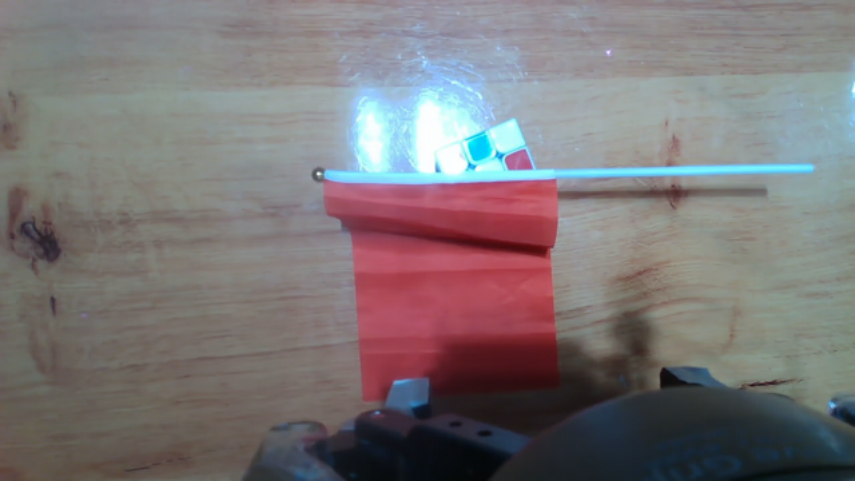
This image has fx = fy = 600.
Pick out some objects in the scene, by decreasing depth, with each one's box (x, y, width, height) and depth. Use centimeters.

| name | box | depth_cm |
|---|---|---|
| red flag | [325, 180, 233, 221] | 42.3 |
| rubik's cube | [436, 119, 100, 55] | 36.8 |

